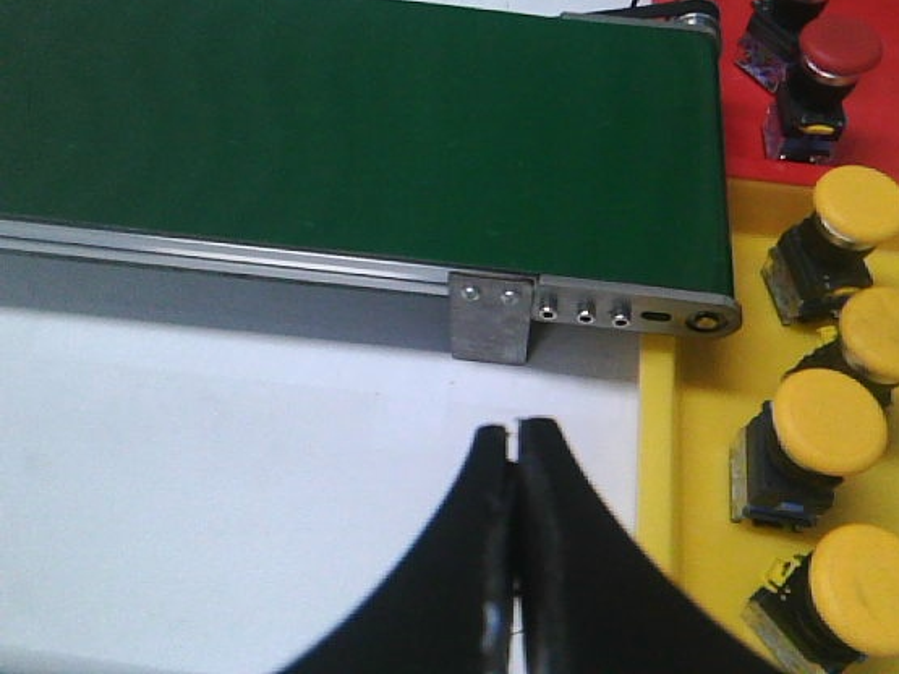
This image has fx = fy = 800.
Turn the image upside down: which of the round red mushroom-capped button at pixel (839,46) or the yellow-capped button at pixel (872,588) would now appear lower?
The round red mushroom-capped button
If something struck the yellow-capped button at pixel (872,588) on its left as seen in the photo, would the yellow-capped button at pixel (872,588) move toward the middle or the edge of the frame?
The edge
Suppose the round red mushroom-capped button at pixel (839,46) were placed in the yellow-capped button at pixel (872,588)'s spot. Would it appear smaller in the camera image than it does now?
No
